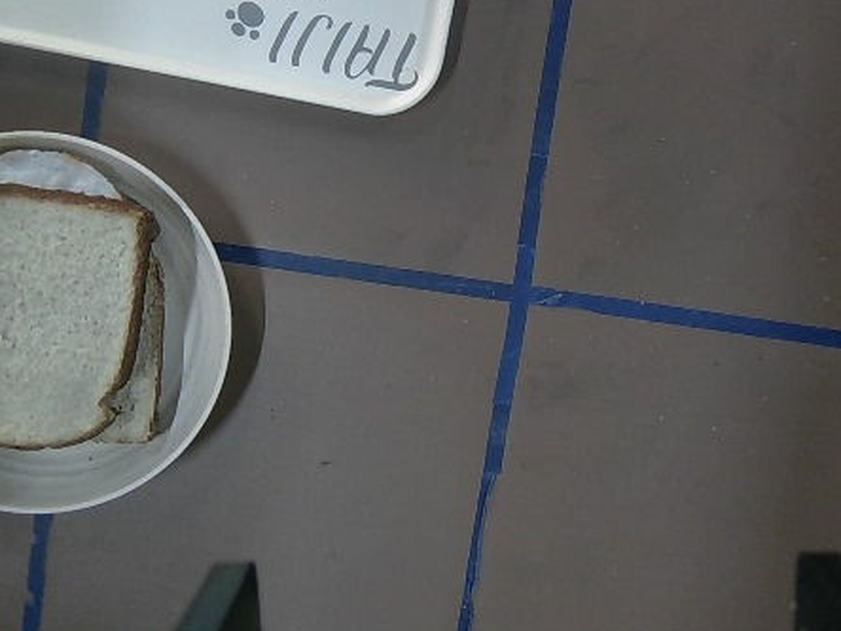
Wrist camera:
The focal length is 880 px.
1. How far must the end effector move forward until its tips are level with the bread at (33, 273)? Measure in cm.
29.5 centimetres.
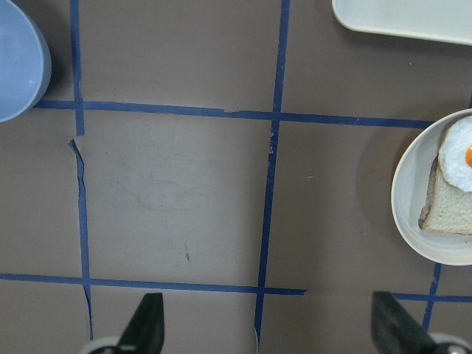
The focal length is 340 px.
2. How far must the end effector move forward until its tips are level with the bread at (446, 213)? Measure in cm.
26.8 centimetres.
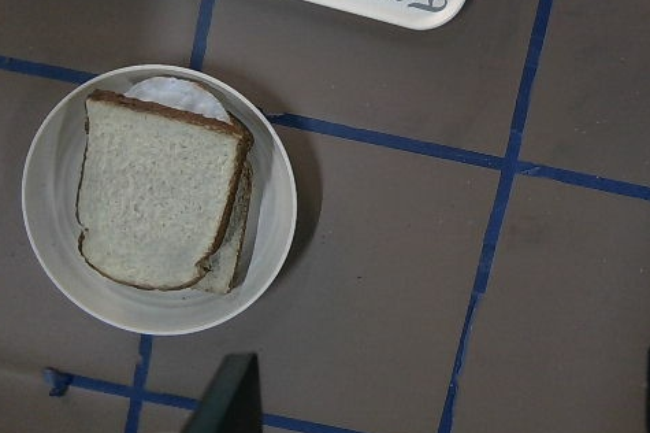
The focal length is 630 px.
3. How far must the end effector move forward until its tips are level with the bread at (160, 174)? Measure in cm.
28.3 centimetres.
